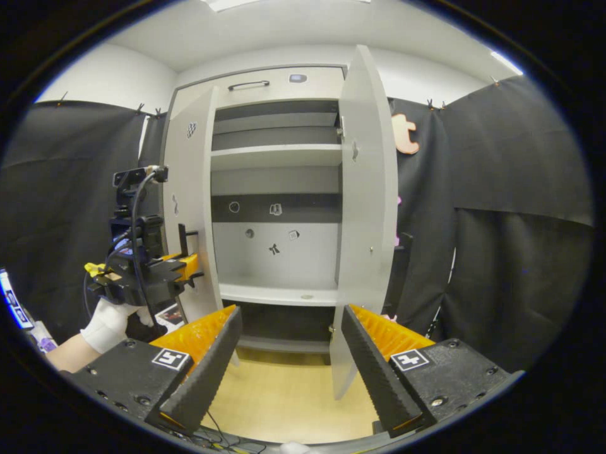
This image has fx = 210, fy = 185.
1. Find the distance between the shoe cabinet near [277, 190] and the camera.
83.1 cm, roughly.
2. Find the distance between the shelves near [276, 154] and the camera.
53.2 cm, roughly.
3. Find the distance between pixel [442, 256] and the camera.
95.2 cm, roughly.
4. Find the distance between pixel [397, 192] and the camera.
20.2 cm, roughly.
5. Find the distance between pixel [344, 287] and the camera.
45.2 cm, roughly.
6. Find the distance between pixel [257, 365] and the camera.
58.1 cm, roughly.
